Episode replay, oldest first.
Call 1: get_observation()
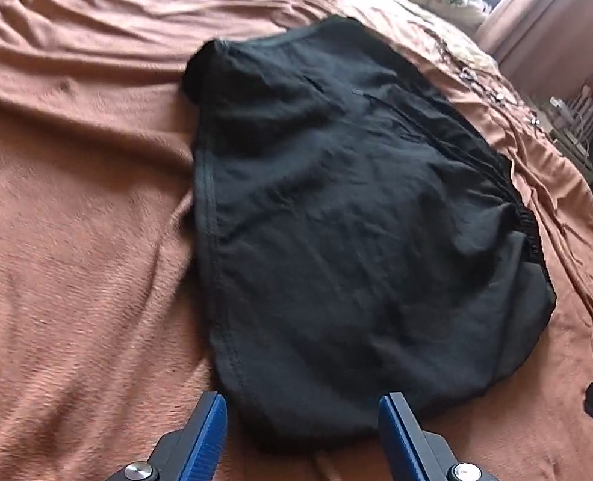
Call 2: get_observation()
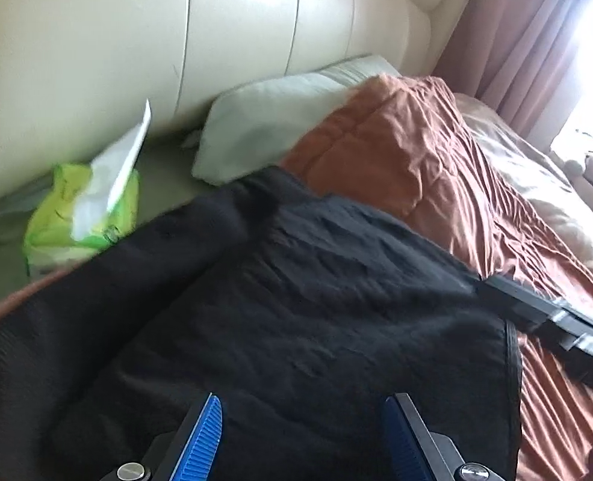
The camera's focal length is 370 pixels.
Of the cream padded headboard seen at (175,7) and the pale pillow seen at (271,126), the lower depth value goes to the cream padded headboard.
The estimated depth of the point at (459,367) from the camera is 157 mm.
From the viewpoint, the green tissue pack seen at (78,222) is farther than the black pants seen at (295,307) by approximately 73 mm.
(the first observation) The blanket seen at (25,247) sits 138 mm from the camera.
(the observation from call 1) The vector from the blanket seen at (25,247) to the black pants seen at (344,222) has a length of 159 mm.
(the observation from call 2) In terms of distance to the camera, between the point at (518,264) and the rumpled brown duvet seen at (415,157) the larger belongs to the point at (518,264).
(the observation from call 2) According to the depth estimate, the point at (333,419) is 128 mm from the camera.
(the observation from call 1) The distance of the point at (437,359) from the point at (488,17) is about 1774 mm.
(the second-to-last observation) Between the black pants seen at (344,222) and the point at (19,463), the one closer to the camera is the point at (19,463).
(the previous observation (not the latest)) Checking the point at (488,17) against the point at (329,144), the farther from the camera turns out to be the point at (488,17).
